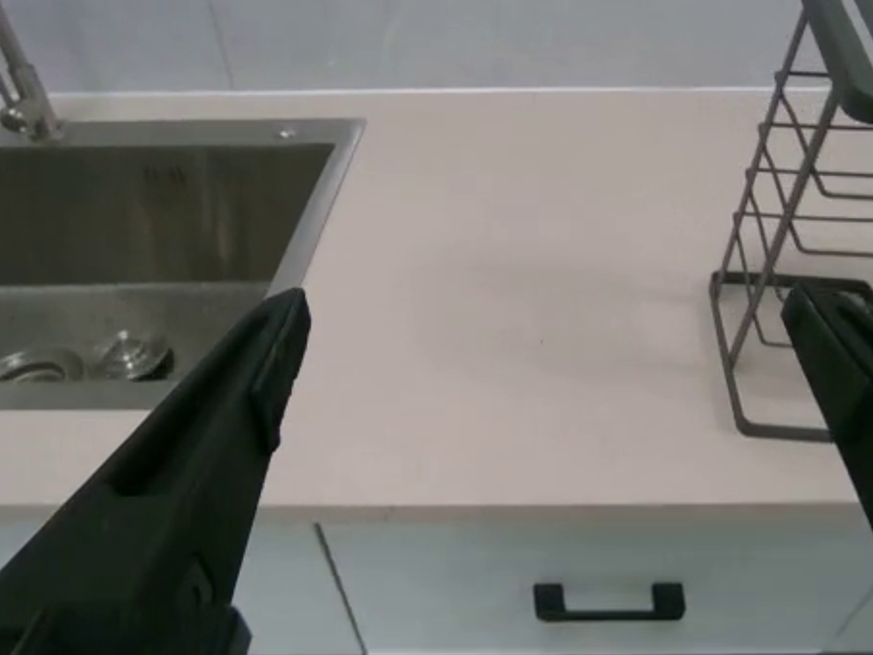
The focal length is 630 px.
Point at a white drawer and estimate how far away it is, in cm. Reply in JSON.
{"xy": [775, 570], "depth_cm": 38.7}
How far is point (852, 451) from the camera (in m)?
0.106
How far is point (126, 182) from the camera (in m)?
0.688
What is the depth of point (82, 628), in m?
0.064
